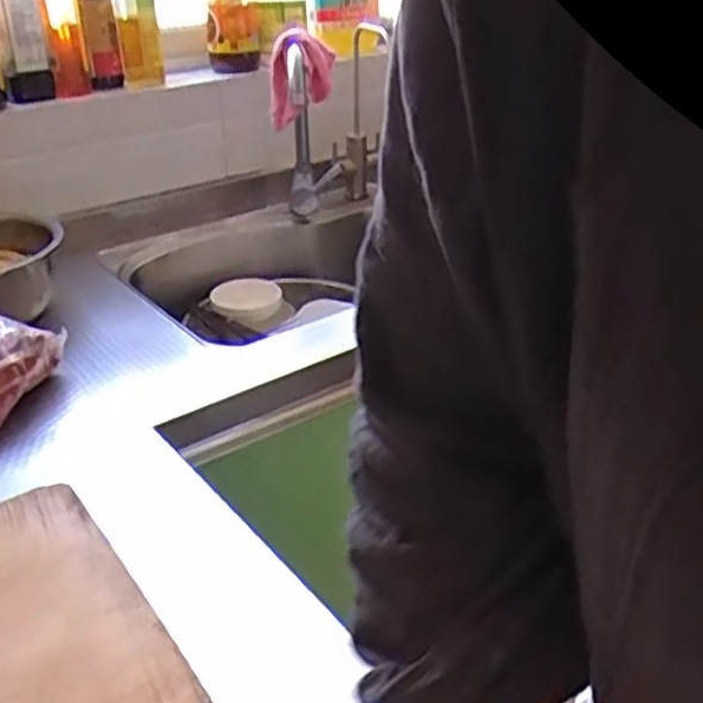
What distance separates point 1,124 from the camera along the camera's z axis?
3.768ft

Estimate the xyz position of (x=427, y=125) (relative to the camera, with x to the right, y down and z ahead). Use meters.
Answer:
(0.023, -0.070, 0.244)

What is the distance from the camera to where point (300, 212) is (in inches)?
54.26

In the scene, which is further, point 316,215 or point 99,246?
point 316,215

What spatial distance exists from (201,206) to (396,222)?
109.7 centimetres

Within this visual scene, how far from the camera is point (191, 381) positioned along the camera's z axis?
1.203 metres

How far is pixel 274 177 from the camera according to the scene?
141.1cm

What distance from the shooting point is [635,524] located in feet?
0.728

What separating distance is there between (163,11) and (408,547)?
3.906ft

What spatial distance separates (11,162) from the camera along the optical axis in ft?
3.810

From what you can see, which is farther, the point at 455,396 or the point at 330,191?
the point at 330,191

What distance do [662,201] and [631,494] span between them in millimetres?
80

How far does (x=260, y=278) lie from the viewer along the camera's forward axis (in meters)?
1.343

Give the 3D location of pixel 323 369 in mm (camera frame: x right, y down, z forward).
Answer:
(-33, 20, 910)

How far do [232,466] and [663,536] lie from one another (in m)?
0.756

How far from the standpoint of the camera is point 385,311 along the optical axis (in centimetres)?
31.0

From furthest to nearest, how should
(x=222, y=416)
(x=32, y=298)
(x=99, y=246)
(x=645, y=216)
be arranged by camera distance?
1. (x=99, y=246)
2. (x=32, y=298)
3. (x=222, y=416)
4. (x=645, y=216)

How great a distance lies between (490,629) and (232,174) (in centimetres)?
118.3

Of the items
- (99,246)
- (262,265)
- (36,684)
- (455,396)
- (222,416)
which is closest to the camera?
(455,396)

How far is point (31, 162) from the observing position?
1.192 m

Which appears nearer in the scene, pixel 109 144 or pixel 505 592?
pixel 505 592

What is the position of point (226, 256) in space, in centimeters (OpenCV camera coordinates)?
(-21.3, -16.1, 133.4)

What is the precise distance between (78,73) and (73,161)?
13.7 centimetres
